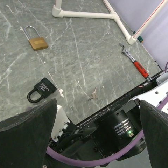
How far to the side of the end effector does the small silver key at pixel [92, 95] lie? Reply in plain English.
The side-to-side move that centers the gripper on the small silver key at pixel [92, 95] is 39 millimeters left.
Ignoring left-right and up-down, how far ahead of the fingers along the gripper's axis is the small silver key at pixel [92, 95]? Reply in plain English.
To be level with the small silver key at pixel [92, 95], the gripper must still advance 259 millimeters.
